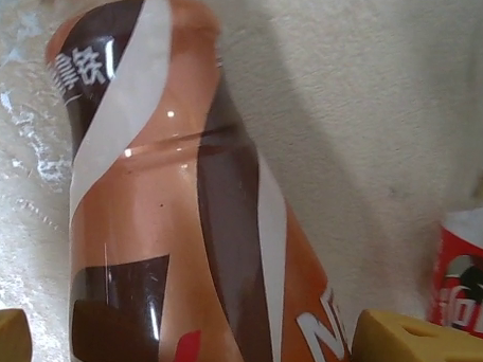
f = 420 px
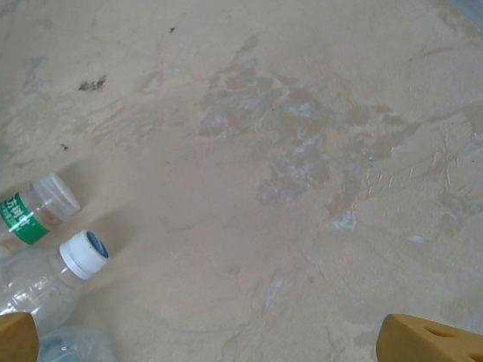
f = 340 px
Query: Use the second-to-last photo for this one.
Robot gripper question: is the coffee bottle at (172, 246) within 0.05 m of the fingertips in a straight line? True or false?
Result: True
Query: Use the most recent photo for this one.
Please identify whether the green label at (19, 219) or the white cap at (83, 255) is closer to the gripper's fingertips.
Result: The white cap
